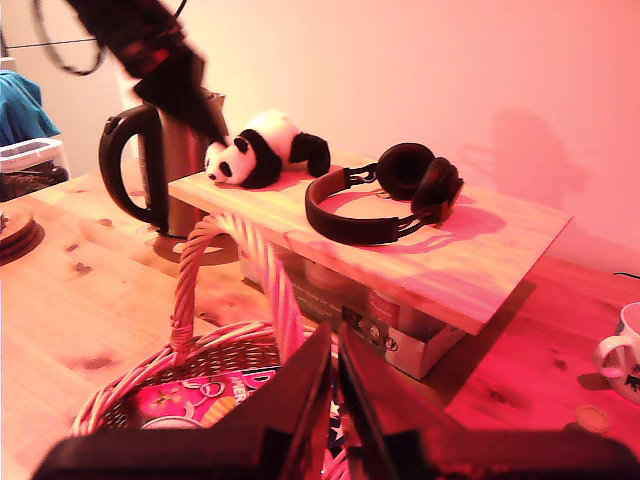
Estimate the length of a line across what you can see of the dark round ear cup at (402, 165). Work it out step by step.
Physical span ≈ 7.2 cm
Endpoints: (387, 192), (416, 143)
Span in the image = √((416 - 387)² + (192 - 143)²) = 57 px
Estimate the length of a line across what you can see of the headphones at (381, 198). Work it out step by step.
Physical span ≈ 18.5 cm
Endpoints: (313, 227), (456, 168)
Span in the image = √((456 - 313)² + (227 - 168)²) = 155 px
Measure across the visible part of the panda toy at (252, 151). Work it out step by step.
Physical span ≈ 17.3 cm
Endpoints: (205, 161), (321, 138)
Span in the image = √((321 - 205)² + (161 - 138)²) = 118 px
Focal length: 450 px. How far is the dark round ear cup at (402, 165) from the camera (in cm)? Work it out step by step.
Depth = focal length · physical span / span in the image = 450 · 7.2 / 57 = 56.8 cm
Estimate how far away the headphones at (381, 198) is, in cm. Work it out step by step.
Depth = focal length · physical span / span in the image = 450 · 18.5 / 155 = 53.7 cm
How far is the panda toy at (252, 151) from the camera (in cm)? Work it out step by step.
Depth = focal length · physical span / span in the image = 450 · 17.3 / 118 = 66.0 cm
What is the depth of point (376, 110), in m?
0.83
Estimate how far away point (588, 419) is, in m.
0.47
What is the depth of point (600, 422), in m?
0.47
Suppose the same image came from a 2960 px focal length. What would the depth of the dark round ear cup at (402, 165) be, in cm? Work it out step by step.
Depth = focal length · physical span / span in the image = 2960 · 7.2 / 57 = 373.9 cm
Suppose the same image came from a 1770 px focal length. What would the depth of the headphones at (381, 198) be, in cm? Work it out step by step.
Depth = focal length · physical span / span in the image = 1770 · 18.5 / 155 = 211.3 cm
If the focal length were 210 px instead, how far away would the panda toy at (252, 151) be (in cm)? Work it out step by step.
Depth = focal length · physical span / span in the image = 210 · 17.3 / 118 = 30.8 cm
